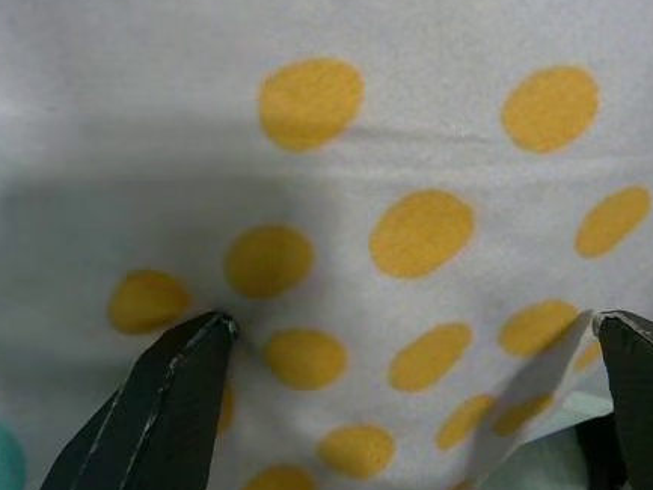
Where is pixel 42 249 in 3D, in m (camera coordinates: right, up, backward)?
(-0.040, -0.001, -0.091)

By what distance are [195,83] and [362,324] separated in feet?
0.150

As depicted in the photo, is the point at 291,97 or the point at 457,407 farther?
the point at 457,407

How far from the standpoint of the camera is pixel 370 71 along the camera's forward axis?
0.278ft

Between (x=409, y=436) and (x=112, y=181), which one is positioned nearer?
(x=112, y=181)

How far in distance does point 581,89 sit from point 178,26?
0.191ft

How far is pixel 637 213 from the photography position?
0.106m

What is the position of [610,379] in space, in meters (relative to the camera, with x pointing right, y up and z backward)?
(0.047, -0.022, -0.097)

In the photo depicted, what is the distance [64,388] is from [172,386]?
0.114 ft

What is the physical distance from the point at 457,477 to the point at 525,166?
68 mm

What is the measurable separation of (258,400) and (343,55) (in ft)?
0.203

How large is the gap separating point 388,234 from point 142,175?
3.7cm

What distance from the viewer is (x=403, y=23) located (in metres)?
0.083

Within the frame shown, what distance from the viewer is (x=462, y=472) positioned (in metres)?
0.125

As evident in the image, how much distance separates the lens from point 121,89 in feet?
0.270

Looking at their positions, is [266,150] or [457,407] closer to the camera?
[266,150]

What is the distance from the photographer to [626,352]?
0.306 ft

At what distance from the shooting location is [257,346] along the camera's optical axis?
0.351 feet

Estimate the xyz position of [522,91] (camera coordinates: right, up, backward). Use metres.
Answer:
(0.029, 0.023, -0.090)

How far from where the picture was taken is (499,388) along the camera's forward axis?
11.9cm

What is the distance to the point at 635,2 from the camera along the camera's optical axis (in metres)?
0.088
